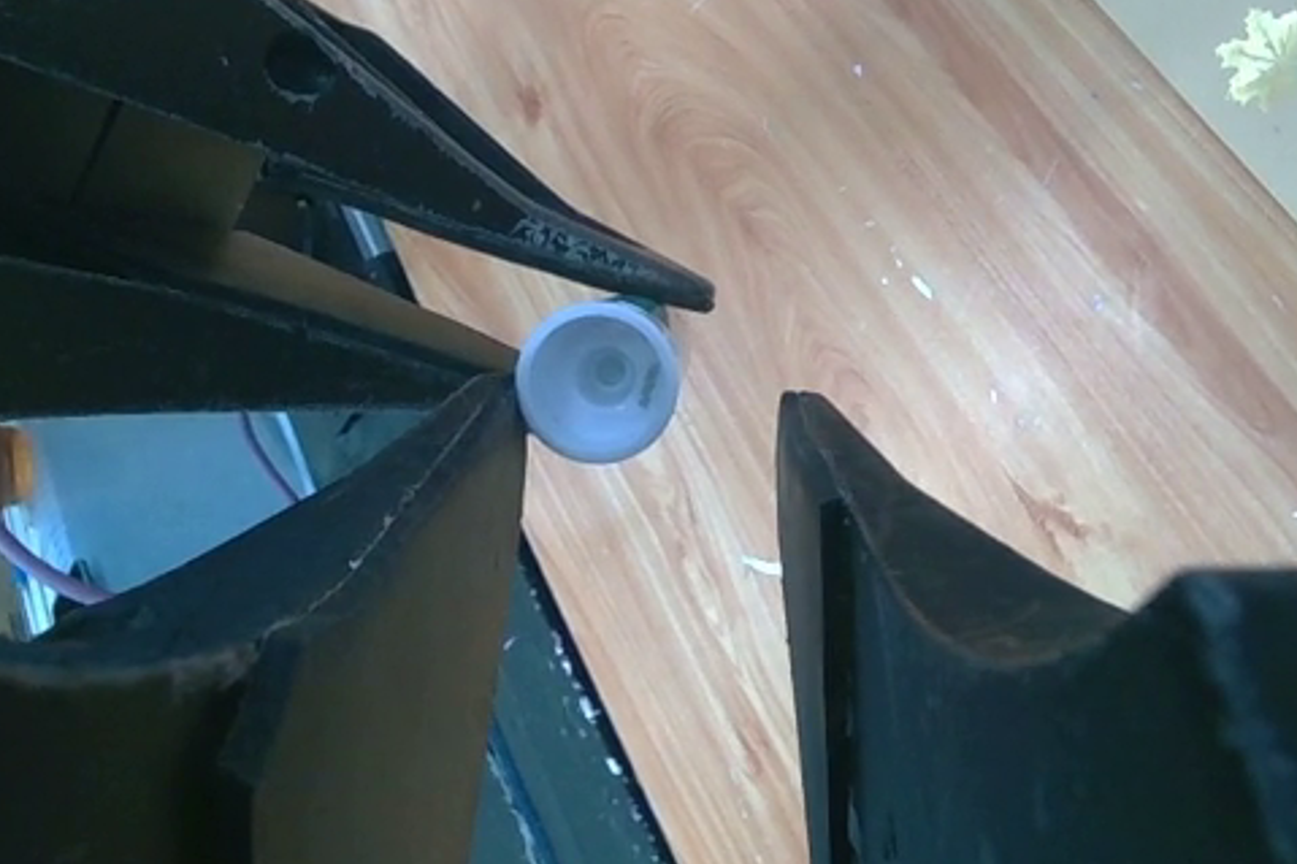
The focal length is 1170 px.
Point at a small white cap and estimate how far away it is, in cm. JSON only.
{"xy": [597, 375], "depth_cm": 13.9}
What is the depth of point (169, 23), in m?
0.124
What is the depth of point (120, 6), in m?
0.118
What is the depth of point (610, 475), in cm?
43.9
